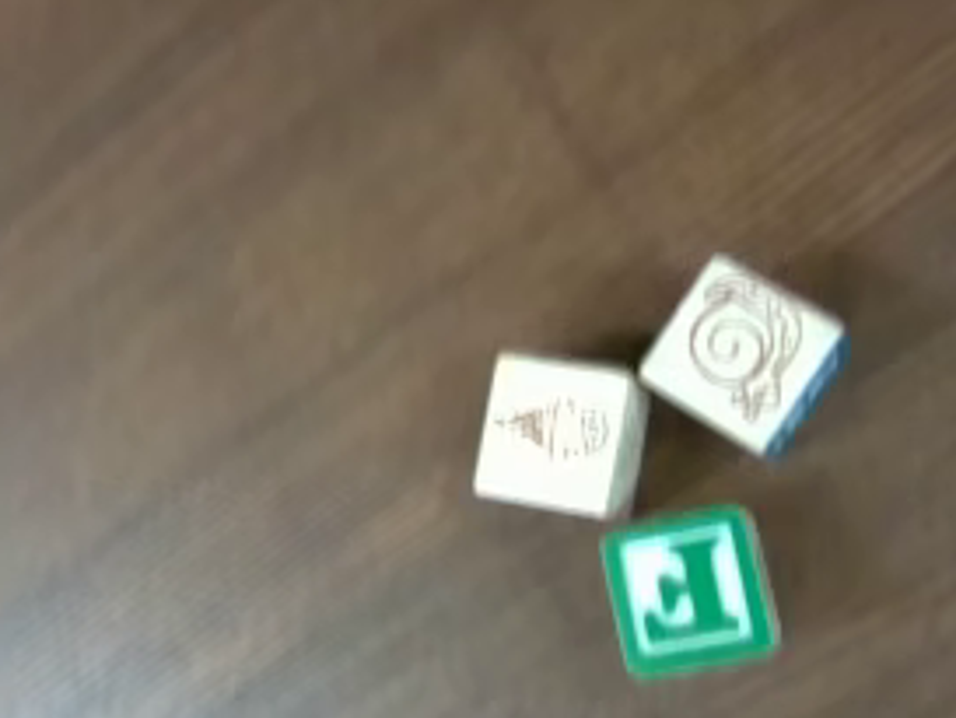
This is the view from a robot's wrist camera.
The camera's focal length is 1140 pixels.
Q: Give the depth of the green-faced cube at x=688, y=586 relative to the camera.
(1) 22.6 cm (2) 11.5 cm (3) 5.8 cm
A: 1
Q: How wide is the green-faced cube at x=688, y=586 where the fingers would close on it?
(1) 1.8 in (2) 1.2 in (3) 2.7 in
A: 2
